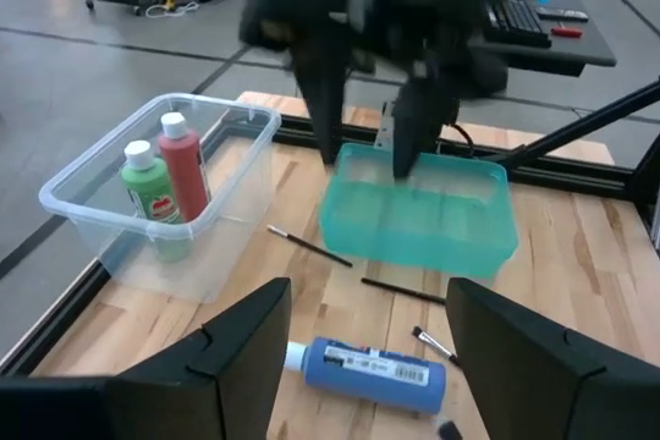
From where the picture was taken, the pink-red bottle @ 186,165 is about 48 centimetres away.
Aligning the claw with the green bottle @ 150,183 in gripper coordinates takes 22 centimetres to the left and 5 centimetres down.
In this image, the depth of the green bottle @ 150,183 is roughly 44 centimetres.
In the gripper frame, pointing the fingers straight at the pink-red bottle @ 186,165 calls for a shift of 19 centimetres to the left and 4 centimetres down.
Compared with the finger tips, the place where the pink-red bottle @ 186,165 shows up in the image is higher.
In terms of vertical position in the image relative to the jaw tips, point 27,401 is further down.
